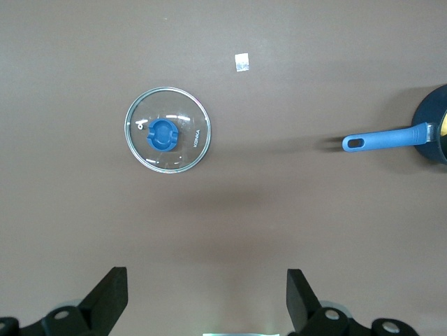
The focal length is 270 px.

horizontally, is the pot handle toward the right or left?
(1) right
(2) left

1

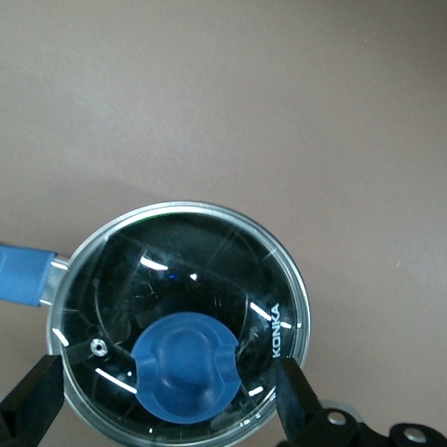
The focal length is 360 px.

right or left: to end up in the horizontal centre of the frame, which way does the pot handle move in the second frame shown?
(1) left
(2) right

2

